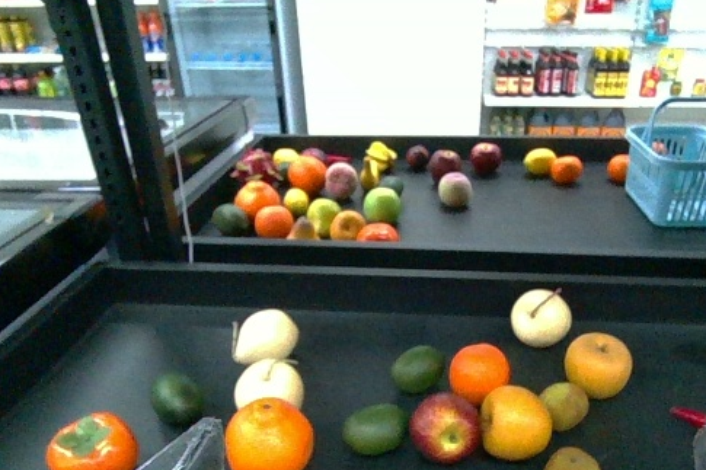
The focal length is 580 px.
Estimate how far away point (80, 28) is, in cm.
78.6
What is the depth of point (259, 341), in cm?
79.9
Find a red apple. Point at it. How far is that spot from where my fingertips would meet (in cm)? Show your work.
Where the fingertips would meet: at (453, 443), depth ~ 10.0 cm
Red apple: at (444, 421), depth ~ 63.6 cm
Ahead = object depth - fingertip depth = 63.6 - 10.0 = 53.6 cm
Right of the fingertips ~ 3.3 cm
Down from the fingertips ~ 9.5 cm
Total distance = sqrt(ahead**2 + right**2 + down**2) = sqrt(53.6**2 + 3.3**2 + 9.5**2) = 54.5 cm
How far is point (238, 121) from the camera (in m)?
1.603
